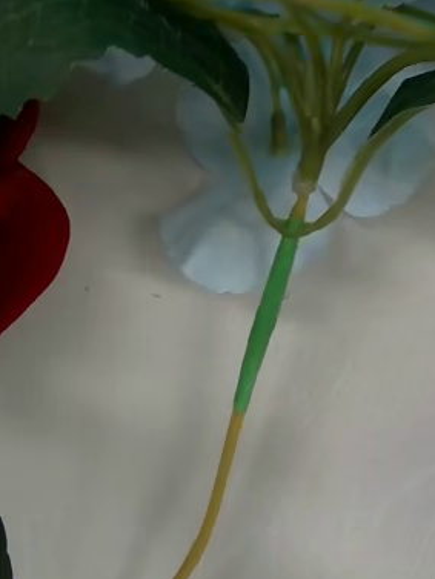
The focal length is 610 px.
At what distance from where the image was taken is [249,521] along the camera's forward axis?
6.66 inches

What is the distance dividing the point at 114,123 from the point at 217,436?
86 millimetres

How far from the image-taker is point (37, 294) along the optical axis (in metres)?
0.15

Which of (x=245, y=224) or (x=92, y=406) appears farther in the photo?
(x=92, y=406)

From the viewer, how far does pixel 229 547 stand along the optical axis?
0.566ft

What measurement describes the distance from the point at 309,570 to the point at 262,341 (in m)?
0.07

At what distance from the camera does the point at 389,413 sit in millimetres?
154

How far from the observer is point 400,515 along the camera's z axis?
6.29 inches

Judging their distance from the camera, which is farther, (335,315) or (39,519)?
(39,519)

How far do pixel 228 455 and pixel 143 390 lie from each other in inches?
1.12

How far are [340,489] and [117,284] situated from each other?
0.08 meters

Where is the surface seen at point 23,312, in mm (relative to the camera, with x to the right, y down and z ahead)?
(-54, 6, 168)

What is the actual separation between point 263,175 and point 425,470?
0.275 feet

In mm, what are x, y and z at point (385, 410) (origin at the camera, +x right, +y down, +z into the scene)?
(42, 30, 154)

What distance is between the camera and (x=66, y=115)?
152 mm

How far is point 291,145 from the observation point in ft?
0.45

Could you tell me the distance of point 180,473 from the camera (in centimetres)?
17.0

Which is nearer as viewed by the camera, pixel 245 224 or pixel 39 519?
pixel 245 224

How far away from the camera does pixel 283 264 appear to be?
0.14 metres

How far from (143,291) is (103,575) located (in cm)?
8.8

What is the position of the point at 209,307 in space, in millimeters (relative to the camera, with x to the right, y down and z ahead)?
(-2, 4, 157)
